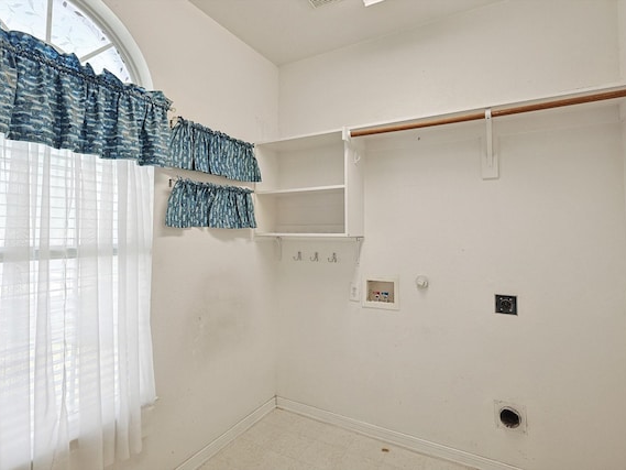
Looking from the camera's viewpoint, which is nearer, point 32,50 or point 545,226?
point 32,50

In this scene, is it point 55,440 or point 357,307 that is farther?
point 357,307

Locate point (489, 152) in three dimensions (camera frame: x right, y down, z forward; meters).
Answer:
(1.05, -0.50, 2.00)

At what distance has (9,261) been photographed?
120cm

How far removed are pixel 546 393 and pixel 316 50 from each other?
2773 mm

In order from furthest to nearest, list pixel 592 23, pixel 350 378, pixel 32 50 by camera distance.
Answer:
1. pixel 350 378
2. pixel 592 23
3. pixel 32 50

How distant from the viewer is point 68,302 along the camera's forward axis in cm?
138

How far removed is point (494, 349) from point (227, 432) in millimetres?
1841

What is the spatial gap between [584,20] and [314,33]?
5.25 feet

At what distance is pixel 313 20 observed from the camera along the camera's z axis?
2221mm

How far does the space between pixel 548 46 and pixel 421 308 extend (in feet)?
5.66

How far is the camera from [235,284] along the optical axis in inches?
93.5

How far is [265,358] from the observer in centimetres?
267

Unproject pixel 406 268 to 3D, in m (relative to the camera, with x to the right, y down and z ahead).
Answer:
(0.64, 0.23, 2.28)

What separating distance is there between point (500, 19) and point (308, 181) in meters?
1.60

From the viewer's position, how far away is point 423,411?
2218 millimetres

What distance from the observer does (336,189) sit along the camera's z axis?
7.65 feet

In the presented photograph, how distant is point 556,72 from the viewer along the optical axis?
1.91 m

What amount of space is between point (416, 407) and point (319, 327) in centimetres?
86

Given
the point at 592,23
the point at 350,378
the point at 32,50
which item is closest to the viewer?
the point at 32,50

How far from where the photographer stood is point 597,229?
5.94ft

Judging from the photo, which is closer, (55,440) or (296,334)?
(55,440)

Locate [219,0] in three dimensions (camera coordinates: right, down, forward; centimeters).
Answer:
(-58, -145, 202)
